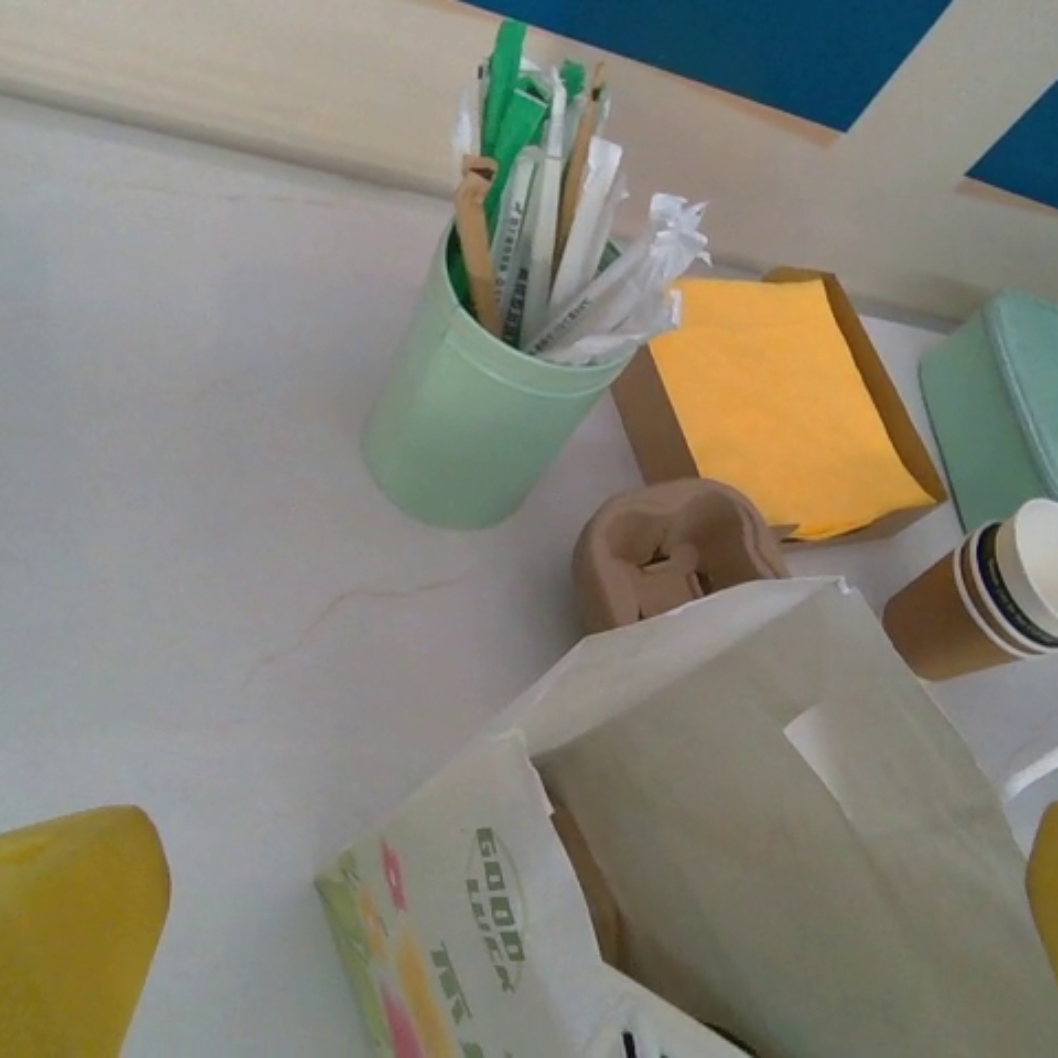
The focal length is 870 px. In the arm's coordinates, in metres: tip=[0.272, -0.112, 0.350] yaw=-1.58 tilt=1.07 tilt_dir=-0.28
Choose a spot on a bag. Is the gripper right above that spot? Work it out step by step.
Bag: pixel (845, 838)
Spot straight below the gripper: (245, 1008)
Offset right in the image: about 0.146 m
Offset up in the image: about 0.038 m
Image right, in the arm's axes = (cos(yaw), sin(yaw)) = (cos(-1.58), sin(-1.58)) = (-0.009, -1.000)
Image up, in the arm's axes = (-sin(yaw), cos(yaw)) = (1.000, -0.009)
Move = offset right * image right + offset up * image up = 0.146 * (-0.009, -1.000) + 0.038 * (1.000, -0.009) = (0.037, -0.146) m
Goal = tip + move = (0.272, -0.112) + (0.037, -0.146) = (0.309, -0.258) m
Length of the move = sqrt(0.037^2 + (-0.146)^2) = 0.151 m
Lined up (within 0.02 m)? 0.151 >= 0.02, so no
